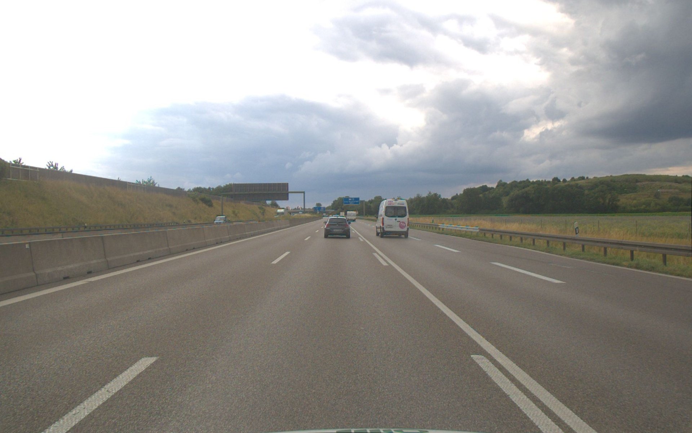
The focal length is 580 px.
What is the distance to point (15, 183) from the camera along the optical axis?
67.5m

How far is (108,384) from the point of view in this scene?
17.9ft

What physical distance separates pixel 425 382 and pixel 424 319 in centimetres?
338

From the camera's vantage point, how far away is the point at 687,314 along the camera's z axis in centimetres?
973

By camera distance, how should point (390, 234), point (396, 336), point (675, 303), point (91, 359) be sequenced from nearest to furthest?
point (91, 359), point (396, 336), point (675, 303), point (390, 234)

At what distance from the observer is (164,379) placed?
18.5 feet

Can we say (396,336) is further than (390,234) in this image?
No

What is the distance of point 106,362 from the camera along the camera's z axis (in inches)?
246

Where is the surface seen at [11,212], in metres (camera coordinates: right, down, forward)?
(-34.23, -0.06, 58.58)

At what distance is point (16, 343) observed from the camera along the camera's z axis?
23.4 ft

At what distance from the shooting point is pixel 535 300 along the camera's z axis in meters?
11.3

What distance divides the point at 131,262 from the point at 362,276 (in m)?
7.40

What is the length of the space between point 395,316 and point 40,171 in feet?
256

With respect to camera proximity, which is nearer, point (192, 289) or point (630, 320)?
point (630, 320)

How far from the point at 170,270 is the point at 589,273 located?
12013mm

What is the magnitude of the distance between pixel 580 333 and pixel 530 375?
8.25 feet

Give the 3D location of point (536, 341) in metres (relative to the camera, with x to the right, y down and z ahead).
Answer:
(2.41, 1.59, 7.56)

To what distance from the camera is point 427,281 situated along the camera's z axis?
47.5 feet

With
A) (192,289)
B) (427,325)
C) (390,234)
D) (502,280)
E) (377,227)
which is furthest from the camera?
(377,227)

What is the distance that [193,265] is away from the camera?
18.3m

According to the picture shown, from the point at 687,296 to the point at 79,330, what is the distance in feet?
37.3

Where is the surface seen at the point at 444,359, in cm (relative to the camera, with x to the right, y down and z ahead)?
(103, 155, 649)

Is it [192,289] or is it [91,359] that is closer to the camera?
[91,359]
